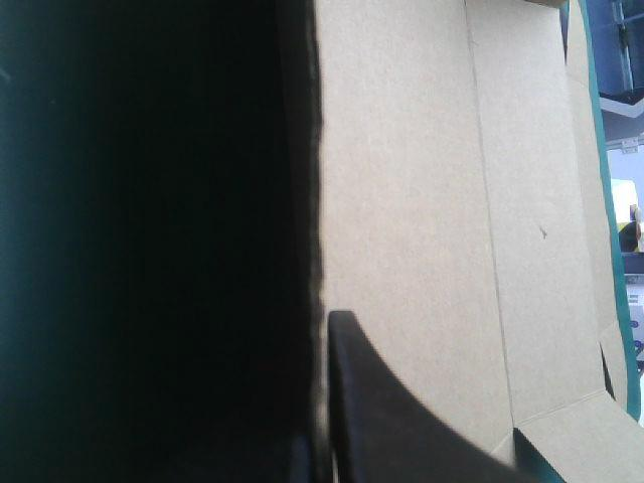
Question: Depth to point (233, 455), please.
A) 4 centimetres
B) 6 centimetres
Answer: B) 6 centimetres

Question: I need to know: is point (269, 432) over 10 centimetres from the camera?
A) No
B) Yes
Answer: A) No

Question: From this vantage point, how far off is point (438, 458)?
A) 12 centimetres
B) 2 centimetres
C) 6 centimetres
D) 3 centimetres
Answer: C) 6 centimetres

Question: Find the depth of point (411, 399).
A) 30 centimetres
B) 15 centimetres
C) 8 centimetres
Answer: C) 8 centimetres

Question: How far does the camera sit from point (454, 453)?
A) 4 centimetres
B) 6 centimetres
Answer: B) 6 centimetres

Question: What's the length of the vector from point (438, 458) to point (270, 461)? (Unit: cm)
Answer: 2 centimetres

